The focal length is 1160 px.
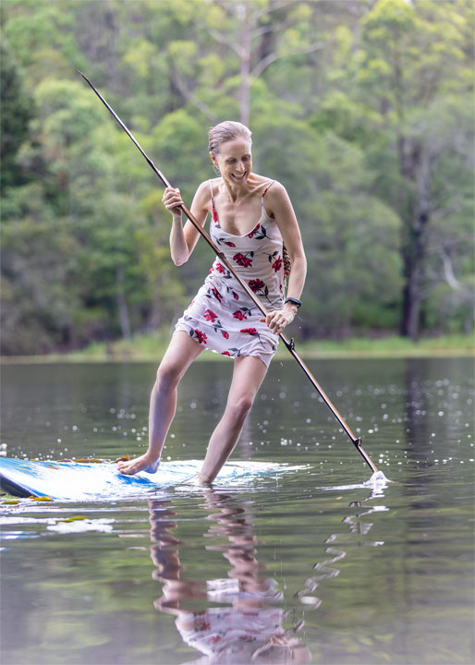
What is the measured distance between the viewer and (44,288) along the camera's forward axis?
3938 cm

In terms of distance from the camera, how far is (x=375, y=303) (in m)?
46.5

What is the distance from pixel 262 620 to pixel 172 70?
5028 cm

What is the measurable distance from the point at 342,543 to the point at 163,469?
256cm

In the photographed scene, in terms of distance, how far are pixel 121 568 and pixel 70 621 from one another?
72 centimetres

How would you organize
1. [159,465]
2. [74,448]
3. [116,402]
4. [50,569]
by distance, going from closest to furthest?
[50,569], [159,465], [74,448], [116,402]

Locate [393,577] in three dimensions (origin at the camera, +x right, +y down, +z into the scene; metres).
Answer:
(0.50, 0.78, 3.71)

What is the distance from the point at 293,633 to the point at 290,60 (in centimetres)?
5027

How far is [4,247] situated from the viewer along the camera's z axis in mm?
38906

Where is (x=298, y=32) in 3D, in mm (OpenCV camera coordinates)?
(2689, -13324, 51625)

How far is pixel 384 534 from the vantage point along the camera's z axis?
455cm

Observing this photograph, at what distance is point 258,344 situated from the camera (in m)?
6.04

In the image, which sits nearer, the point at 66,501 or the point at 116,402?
the point at 66,501

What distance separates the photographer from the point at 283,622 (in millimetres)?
3152

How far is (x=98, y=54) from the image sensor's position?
187 ft

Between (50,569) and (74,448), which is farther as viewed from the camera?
(74,448)

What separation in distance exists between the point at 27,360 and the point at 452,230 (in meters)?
17.4

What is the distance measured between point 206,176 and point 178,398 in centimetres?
2738

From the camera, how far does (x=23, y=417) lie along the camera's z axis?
38.3 feet

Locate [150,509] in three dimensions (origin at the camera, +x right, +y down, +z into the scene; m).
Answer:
(-0.41, 0.83, 5.42)

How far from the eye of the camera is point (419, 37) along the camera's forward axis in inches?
1831

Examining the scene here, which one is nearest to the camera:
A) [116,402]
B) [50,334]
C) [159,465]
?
[159,465]

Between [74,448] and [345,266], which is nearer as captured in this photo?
[74,448]
